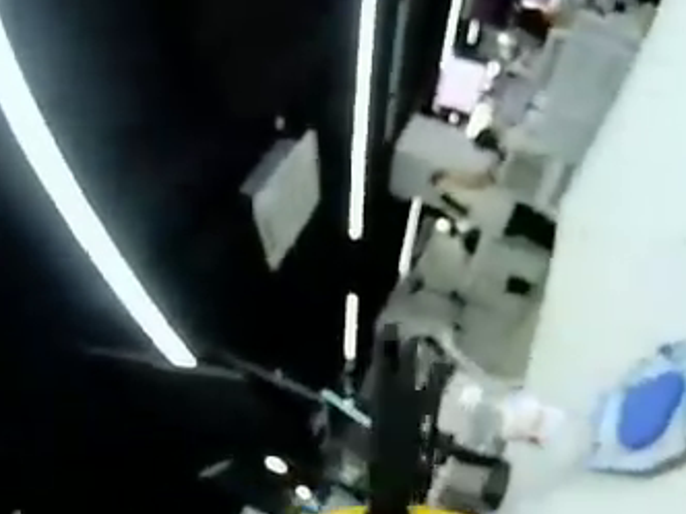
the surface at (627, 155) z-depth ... 0.67 meters.
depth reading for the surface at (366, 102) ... 4.25 meters.
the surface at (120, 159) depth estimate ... 2.29 meters.
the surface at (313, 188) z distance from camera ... 3.83 meters.
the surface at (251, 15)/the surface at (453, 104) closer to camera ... The surface at (251, 15).
